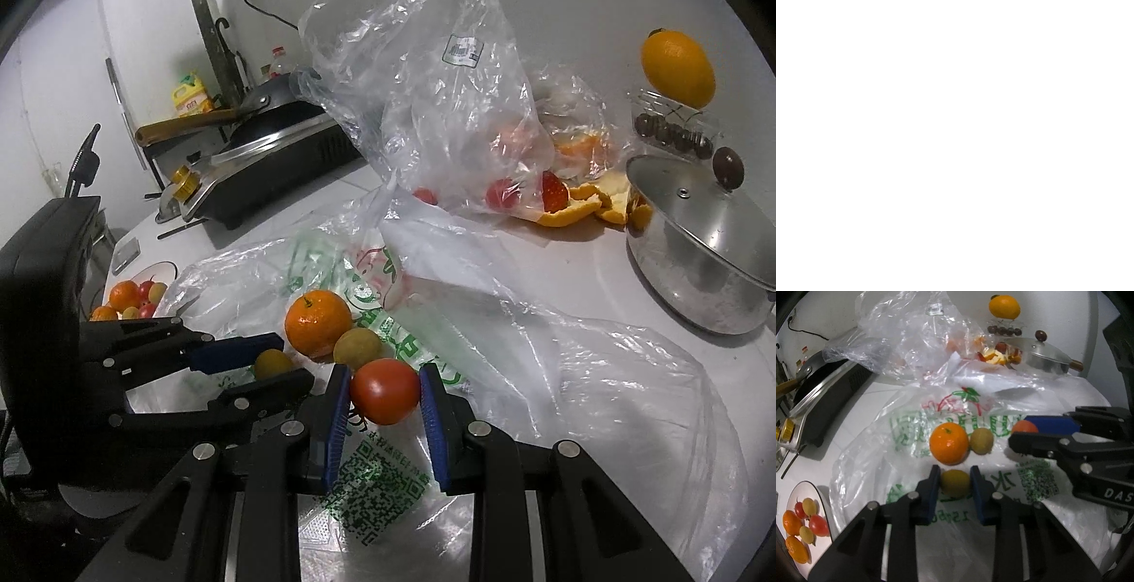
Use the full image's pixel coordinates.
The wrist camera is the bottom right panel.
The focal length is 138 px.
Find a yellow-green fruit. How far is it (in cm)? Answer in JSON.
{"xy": [981, 441], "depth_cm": 13.1}
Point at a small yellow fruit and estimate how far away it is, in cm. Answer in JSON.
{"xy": [955, 483], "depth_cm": 10.4}
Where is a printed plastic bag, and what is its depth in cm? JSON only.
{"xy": [914, 434], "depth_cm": 15.6}
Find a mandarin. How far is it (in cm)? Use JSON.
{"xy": [949, 443], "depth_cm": 12.1}
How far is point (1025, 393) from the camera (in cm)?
13.7
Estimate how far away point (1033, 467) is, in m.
0.13
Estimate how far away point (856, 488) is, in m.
0.11
